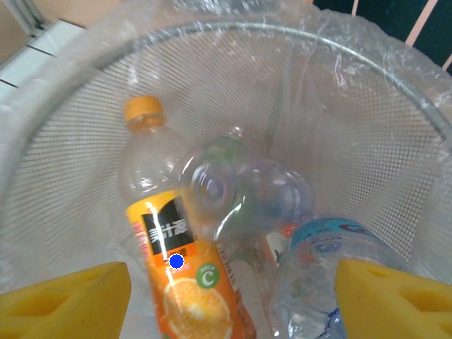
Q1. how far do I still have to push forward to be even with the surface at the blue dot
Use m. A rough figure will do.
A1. 0.06 metres

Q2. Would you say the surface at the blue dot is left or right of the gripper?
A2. Left

